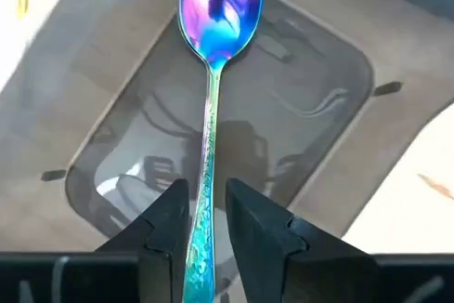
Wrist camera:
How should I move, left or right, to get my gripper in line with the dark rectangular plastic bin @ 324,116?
right
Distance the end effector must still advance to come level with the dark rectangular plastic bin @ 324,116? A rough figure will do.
Roughly 7 cm ahead of the tips.
